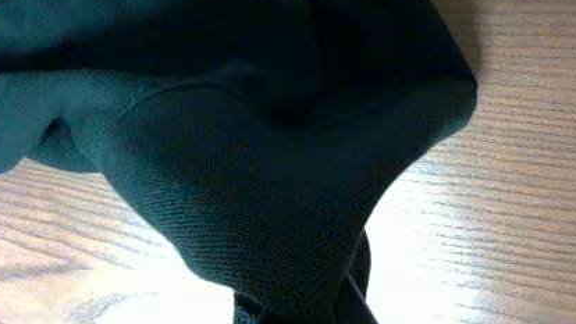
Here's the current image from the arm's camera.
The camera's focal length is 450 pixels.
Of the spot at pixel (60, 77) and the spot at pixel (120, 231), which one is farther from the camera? The spot at pixel (120, 231) is the farther one.
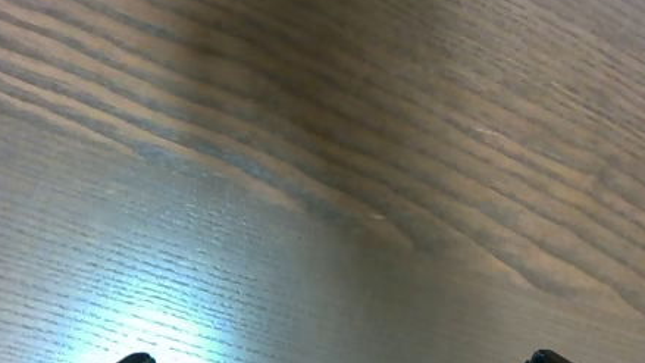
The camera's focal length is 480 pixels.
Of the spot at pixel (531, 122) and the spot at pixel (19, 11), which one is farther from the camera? The spot at pixel (531, 122) is the farther one.
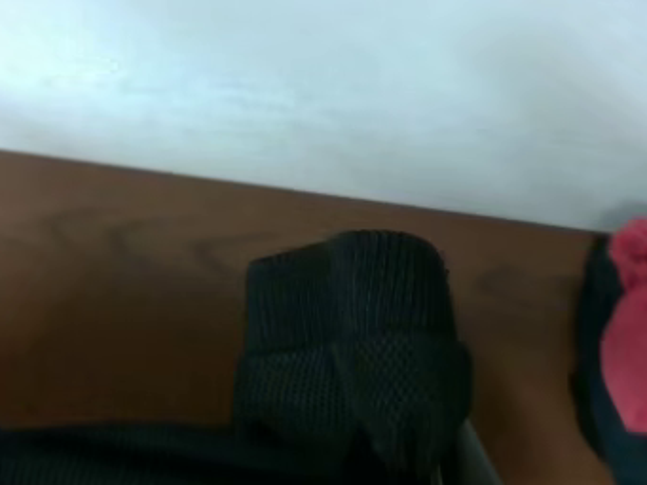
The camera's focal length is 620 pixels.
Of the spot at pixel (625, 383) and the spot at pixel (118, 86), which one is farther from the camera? The spot at pixel (118, 86) is the farther one.
